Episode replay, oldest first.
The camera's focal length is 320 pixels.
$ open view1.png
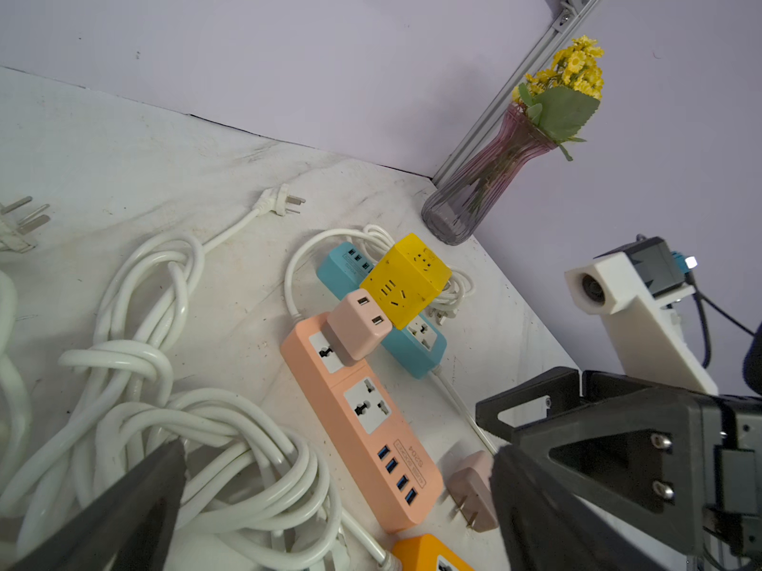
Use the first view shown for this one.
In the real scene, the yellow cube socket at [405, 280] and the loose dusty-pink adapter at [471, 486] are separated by 6.8 inches, point to point.
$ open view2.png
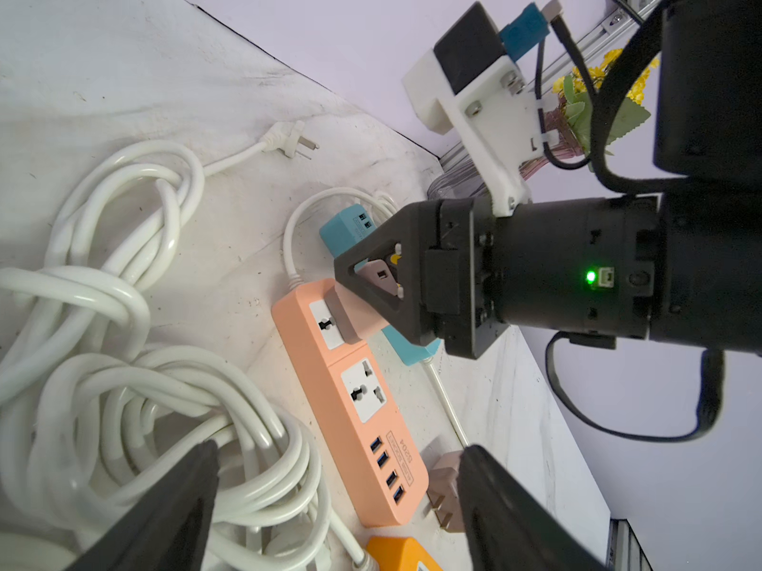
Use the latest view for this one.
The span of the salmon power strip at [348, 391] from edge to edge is 2.2 inches.
